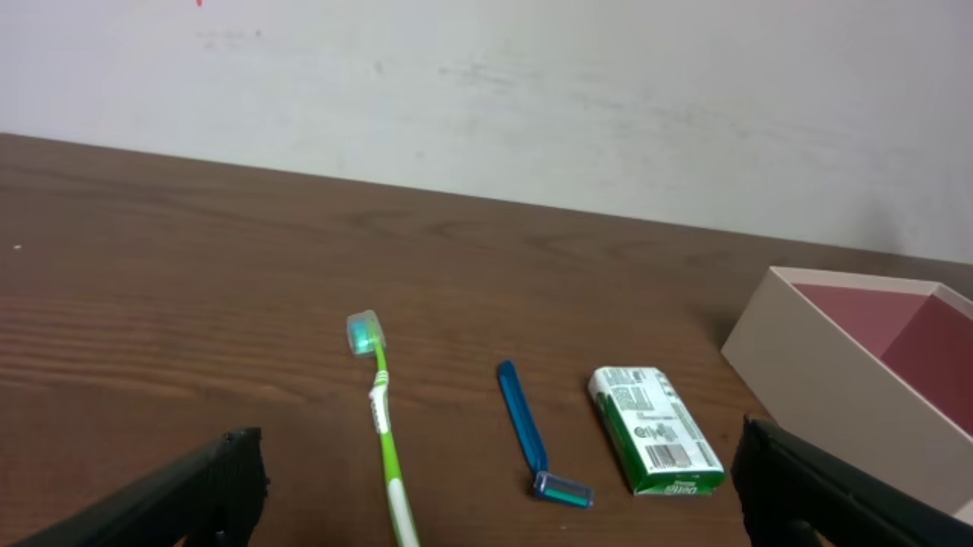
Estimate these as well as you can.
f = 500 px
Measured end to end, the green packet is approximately 0.085 metres.
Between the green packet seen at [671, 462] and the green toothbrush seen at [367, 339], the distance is 0.210 metres.
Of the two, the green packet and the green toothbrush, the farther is the green toothbrush.
